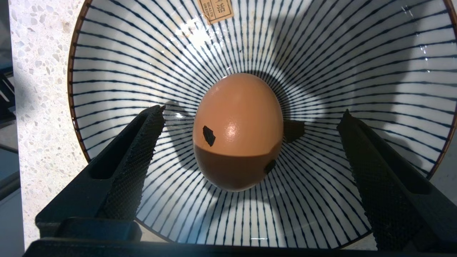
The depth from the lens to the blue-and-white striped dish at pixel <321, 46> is 11.3cm.
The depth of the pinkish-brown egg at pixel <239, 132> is 8.9cm.
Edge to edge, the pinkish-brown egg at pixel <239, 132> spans 3.9cm.
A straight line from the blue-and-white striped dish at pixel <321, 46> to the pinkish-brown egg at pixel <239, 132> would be 6.4cm long.
